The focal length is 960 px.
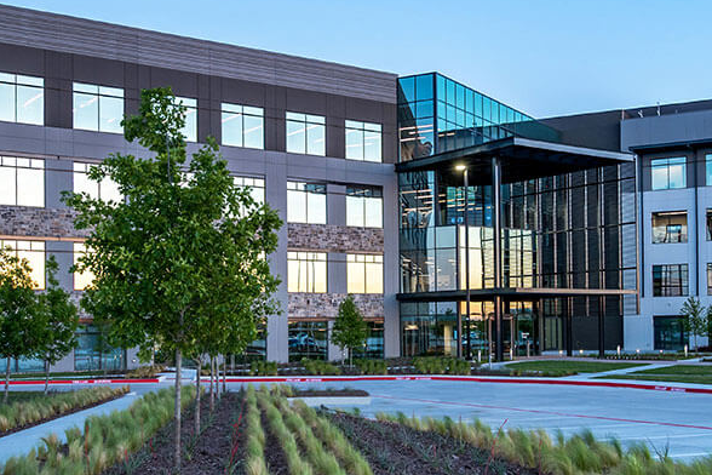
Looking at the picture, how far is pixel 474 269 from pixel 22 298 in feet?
109

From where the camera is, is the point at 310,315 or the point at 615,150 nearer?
the point at 310,315

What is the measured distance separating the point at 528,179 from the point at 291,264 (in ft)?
68.7

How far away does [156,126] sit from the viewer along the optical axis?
1591 centimetres

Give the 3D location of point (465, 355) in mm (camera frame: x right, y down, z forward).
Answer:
(6698, 7155, 58054)

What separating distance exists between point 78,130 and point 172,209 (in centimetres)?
3534

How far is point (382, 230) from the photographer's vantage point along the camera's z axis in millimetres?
58734

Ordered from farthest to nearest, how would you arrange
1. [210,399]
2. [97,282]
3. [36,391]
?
1. [36,391]
2. [210,399]
3. [97,282]

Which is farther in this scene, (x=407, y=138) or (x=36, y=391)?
(x=407, y=138)

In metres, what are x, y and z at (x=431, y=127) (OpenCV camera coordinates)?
(4.72, -6.80, 58.96)

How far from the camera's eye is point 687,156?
6720 cm

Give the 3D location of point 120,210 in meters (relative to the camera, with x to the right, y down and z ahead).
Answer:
(-3.63, -0.43, 15.21)

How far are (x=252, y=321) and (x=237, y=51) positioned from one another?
37006 millimetres

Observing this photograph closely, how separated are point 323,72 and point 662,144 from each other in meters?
26.3

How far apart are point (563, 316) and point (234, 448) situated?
59939 millimetres

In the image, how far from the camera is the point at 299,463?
11.9 m

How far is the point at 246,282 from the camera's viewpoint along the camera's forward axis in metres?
16.3

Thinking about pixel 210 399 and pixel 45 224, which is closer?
pixel 210 399

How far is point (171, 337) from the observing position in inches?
606

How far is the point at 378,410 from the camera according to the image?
25107mm

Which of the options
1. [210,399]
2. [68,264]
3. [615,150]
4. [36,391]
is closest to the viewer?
[210,399]

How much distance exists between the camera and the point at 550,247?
72913mm

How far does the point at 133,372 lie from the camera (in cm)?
4818
